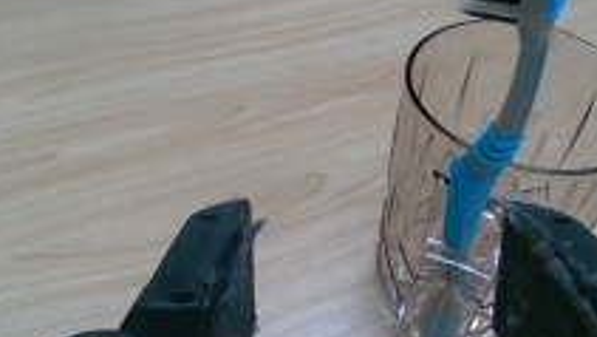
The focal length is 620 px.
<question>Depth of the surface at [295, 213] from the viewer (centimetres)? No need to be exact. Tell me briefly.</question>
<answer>About 28 cm from the camera.</answer>
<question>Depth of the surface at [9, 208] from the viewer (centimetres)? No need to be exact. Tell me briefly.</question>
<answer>About 28 cm from the camera.</answer>
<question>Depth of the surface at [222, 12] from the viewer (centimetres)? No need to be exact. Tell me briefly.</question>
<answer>About 40 cm from the camera.</answer>
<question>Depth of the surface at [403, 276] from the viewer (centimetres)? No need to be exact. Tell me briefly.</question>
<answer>About 23 cm from the camera.</answer>
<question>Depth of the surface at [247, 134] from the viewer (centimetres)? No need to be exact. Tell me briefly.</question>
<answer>About 32 cm from the camera.</answer>
